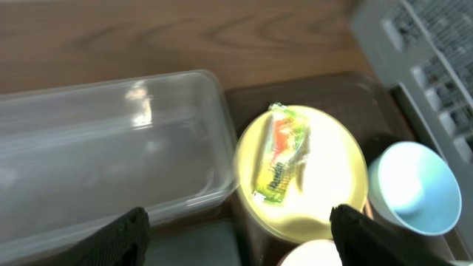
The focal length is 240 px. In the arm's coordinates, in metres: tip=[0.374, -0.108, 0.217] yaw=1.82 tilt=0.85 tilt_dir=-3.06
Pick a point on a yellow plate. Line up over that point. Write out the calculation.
Yellow plate: at (332, 185)
Spot straight below the gripper: (203, 226)
Error right in the picture ≈ 0.179 m
Error up in the picture ≈ 0.056 m
Picture right, in the arm's axes = (cos(yaw), sin(yaw)) = (cos(1.82), sin(1.82)) = (-0.247, 0.969)
Picture up, in the arm's axes = (-sin(yaw), cos(yaw)) = (-0.969, -0.247)
Move = error right × picture right + error up × picture up = 0.179 × (-0.247, 0.969) + 0.056 × (-0.969, -0.247) = (-0.098, 0.160) m
Goal = tip + move = (0.374, -0.108) + (-0.098, 0.160) = (0.276, 0.052) m
Distance to move = √((-0.098)² + 0.160²) = 0.188 m
Already lined up (within 0.02 m)? 0.188 ≥ 0.02, so no
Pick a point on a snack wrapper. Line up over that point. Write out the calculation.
Snack wrapper: at (283, 151)
Spot straight below the gripper: (203, 226)
Error right in the picture ≈ 0.102 m
Error up in the picture ≈ 0.097 m
Picture right, in the arm's axes = (cos(yaw), sin(yaw)) = (cos(1.82), sin(1.82)) = (-0.247, 0.969)
Picture up, in the arm's axes = (-sin(yaw), cos(yaw)) = (-0.969, -0.247)
Move = error right × picture right + error up × picture up = 0.102 × (-0.247, 0.969) + 0.097 × (-0.969, -0.247) = (-0.119, 0.075) m
Goal = tip + move = (0.374, -0.108) + (-0.119, 0.075) = (0.255, -0.033) m
Distance to move = √((-0.119)² + 0.075²) = 0.141 m
Already lined up (within 0.02 m)? 0.141 ≥ 0.02, so no
